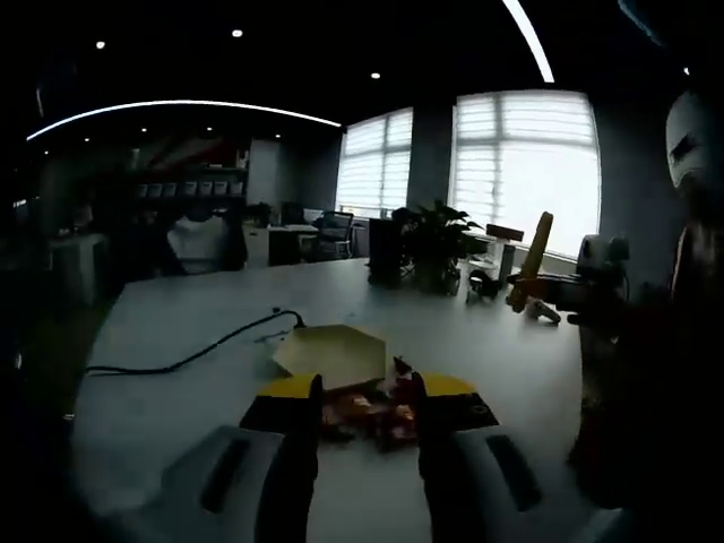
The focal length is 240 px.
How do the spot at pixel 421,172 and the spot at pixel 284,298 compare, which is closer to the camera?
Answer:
The spot at pixel 284,298
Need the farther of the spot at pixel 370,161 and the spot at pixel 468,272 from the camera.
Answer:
The spot at pixel 370,161
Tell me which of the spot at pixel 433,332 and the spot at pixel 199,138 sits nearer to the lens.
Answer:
The spot at pixel 433,332
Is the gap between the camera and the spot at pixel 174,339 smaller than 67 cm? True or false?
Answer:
True
